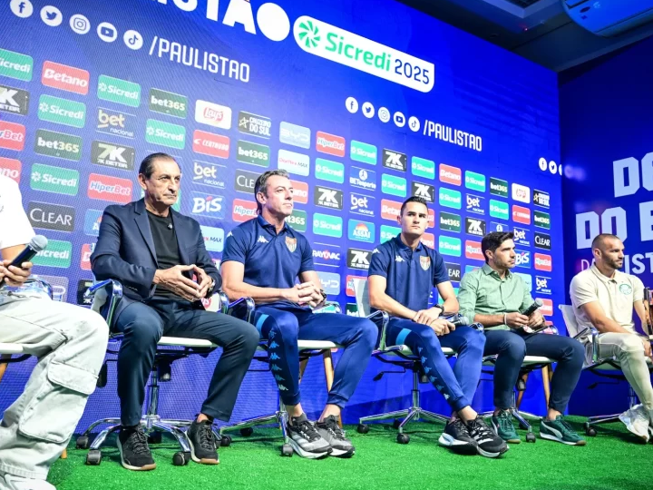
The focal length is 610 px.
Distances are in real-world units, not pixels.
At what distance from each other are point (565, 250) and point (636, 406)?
108 inches

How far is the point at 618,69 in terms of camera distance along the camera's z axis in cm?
628

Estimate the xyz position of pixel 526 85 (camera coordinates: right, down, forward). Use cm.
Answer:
(207, -165, 648)

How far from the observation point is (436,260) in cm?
400

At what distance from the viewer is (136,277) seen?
2461mm

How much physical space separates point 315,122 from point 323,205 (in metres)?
0.65

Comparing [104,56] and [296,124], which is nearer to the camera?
[104,56]

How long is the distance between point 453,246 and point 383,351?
7.15 feet

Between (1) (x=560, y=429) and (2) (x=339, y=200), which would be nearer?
(1) (x=560, y=429)

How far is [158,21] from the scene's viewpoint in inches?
157

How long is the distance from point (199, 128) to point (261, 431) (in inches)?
78.1

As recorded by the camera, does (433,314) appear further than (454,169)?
No

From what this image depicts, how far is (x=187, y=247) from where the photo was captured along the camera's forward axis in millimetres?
2854

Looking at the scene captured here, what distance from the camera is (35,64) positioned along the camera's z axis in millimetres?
3424

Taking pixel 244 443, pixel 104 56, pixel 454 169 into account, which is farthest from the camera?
pixel 454 169

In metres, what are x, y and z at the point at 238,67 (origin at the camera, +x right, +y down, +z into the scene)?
(-0.63, -1.26, 4.30)

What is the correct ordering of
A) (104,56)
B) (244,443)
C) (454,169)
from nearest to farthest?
(244,443) → (104,56) → (454,169)

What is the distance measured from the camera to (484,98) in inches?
239

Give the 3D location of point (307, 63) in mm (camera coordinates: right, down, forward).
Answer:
(-154, -1412, 4740)

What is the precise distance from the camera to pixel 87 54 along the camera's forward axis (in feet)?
12.0

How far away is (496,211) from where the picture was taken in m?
5.86

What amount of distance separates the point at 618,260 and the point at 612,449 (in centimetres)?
153

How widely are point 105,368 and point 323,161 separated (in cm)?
249
